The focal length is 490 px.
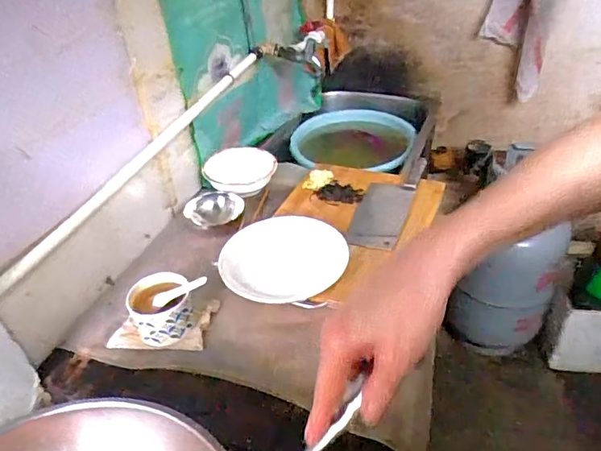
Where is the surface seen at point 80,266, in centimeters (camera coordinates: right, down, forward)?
(-35.6, 6.7, 78.8)

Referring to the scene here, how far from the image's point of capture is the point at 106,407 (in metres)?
0.503

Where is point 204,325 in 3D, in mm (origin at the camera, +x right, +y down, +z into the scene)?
(-145, 151, 734)

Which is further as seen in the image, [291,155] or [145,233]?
[291,155]

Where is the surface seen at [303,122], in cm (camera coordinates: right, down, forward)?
(0.8, -30.0, 141.5)

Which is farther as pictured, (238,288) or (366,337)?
(238,288)

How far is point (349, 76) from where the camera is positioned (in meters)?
1.431

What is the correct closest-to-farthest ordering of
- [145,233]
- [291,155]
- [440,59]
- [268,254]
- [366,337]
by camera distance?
[366,337]
[268,254]
[145,233]
[291,155]
[440,59]

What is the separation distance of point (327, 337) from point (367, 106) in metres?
1.161

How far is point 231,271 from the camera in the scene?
0.762 m

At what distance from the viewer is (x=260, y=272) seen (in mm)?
770

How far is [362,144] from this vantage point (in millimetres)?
1505

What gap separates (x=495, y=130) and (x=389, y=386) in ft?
4.897

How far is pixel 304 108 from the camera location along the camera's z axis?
1.385m

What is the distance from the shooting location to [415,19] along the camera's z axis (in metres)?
1.372

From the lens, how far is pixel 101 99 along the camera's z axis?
2.556 ft

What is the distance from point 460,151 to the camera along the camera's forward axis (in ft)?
5.329

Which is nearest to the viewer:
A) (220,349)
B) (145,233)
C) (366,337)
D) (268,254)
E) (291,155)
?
(366,337)

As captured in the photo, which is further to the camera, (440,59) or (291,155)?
(440,59)

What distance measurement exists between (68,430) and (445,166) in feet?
4.601

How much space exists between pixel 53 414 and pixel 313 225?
19.17 inches

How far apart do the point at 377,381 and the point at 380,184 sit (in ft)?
2.272

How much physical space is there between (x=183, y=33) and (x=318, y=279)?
52.0 cm
